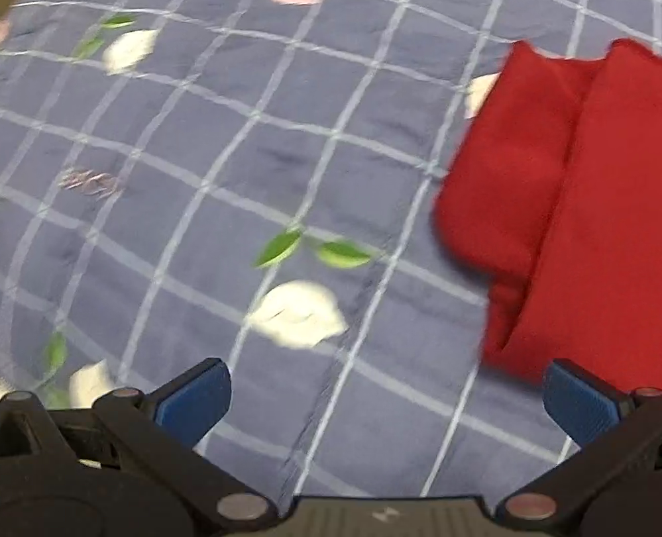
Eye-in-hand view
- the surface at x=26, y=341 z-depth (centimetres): 33.4
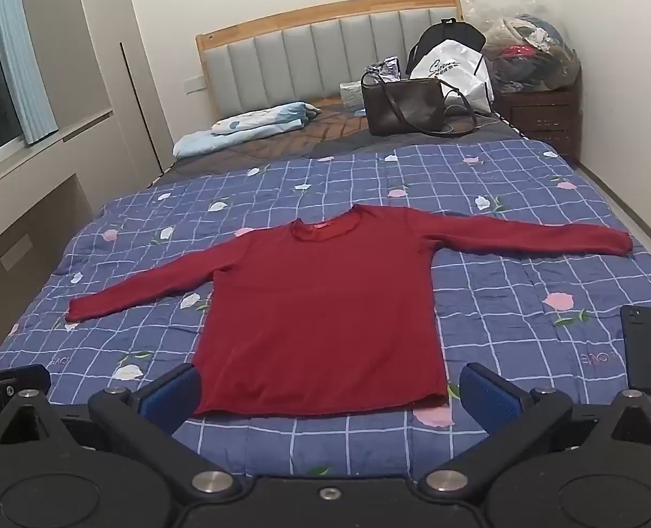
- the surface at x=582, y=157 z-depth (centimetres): 203.9
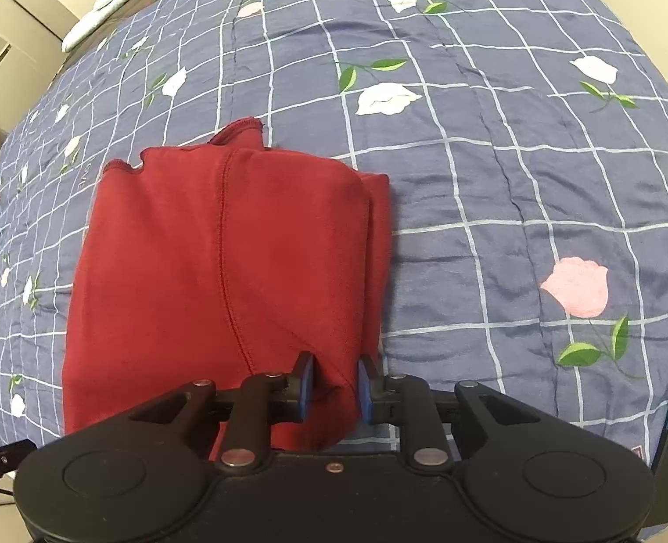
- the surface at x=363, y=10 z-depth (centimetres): 28.4
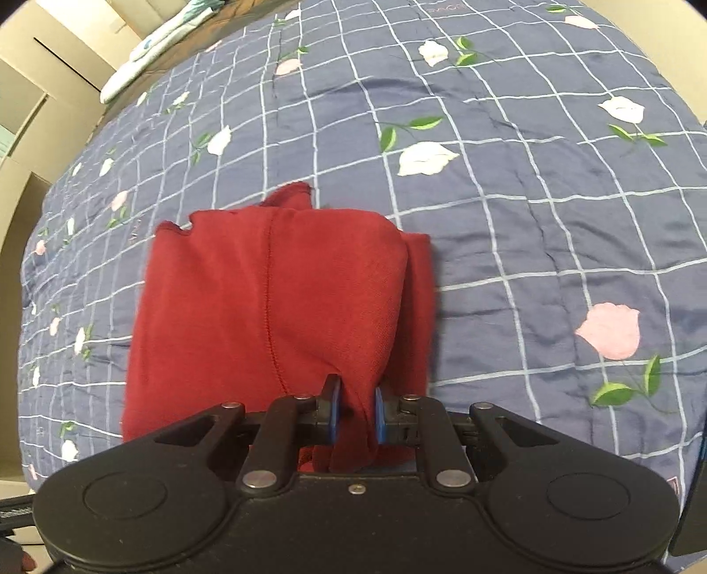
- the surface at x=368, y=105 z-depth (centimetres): 30.9
